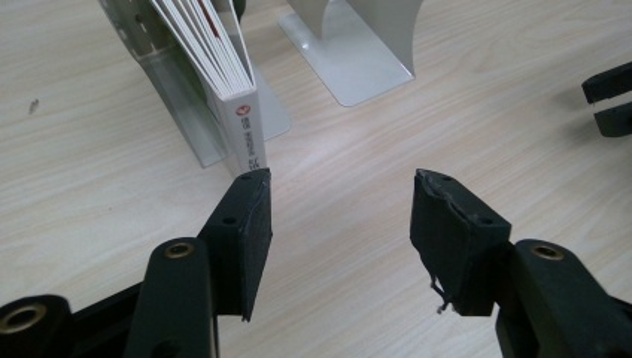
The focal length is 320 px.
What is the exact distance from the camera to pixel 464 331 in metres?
0.220

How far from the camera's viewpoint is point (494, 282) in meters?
0.075

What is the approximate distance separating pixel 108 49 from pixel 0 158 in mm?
131

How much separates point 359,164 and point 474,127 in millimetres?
120

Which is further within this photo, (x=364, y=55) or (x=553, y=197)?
(x=364, y=55)

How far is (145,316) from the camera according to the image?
2.07 inches

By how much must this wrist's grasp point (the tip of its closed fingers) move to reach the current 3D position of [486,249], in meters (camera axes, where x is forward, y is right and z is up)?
(-0.040, 0.029, -0.009)

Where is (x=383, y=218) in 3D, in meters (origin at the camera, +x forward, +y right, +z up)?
(0.253, 0.053, -0.031)

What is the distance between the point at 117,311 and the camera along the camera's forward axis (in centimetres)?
6.4

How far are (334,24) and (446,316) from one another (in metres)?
0.299

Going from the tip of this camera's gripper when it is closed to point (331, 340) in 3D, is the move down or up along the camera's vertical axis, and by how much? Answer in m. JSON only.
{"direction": "down", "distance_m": 0.099}

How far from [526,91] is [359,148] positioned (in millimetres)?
192

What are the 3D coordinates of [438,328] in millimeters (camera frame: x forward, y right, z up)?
(220, 84, -102)

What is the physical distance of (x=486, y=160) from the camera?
285 millimetres

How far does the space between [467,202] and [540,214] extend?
0.236 metres

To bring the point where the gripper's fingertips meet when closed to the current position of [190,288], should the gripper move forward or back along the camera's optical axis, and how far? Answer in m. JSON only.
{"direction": "back", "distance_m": 0.055}

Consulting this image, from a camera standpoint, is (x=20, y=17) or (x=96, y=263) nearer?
(x=96, y=263)

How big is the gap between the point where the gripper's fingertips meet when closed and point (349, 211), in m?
0.143

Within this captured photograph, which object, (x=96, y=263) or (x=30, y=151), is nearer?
(x=96, y=263)

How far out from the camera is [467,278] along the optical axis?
0.076 meters

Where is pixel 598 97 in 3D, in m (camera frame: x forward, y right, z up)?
(0.290, 0.255, 0.074)

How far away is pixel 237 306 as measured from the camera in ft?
0.251

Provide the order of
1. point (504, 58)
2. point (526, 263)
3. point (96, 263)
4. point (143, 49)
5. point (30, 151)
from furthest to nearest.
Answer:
point (504, 58), point (143, 49), point (30, 151), point (96, 263), point (526, 263)

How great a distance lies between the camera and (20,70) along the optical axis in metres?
0.291

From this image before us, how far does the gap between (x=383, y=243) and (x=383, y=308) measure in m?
0.046

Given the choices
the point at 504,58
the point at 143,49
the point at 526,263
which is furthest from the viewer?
the point at 504,58

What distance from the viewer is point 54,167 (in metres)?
0.252
